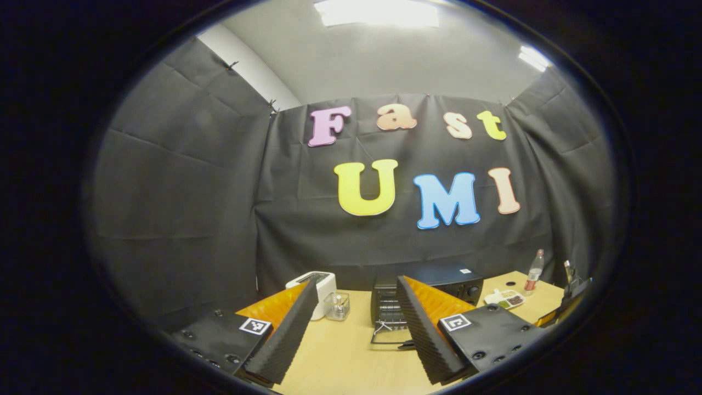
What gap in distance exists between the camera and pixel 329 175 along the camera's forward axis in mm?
984

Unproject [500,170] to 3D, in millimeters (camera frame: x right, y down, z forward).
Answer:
(933, -214, 785)

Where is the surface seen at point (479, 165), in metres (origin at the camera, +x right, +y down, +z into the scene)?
(0.769, -0.243, 0.831)

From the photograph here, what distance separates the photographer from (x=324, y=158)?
1.026m

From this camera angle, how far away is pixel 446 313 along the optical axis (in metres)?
0.074

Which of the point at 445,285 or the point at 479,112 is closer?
the point at 445,285

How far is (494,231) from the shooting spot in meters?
0.716

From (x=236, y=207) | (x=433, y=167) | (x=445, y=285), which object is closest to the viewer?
(x=445, y=285)

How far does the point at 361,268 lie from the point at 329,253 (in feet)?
0.621

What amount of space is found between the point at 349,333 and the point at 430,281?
1.124 feet

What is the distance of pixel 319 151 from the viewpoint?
1048 millimetres

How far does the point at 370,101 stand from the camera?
111.7 centimetres

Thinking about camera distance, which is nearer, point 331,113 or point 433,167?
point 433,167

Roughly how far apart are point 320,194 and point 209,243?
2.187 ft

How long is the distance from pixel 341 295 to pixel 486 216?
0.856 metres

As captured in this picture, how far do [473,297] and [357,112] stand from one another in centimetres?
133.2

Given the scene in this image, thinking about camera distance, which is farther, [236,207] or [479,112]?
[479,112]

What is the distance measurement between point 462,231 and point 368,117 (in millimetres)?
995

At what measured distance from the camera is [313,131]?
3.645 feet

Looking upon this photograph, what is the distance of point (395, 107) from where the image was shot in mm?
1054

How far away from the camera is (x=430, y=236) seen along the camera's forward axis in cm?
80.3

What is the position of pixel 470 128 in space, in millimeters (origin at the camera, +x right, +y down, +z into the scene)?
(814, -562, 899)

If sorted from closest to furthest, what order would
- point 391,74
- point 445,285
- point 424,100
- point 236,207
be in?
point 445,285 → point 236,207 → point 424,100 → point 391,74
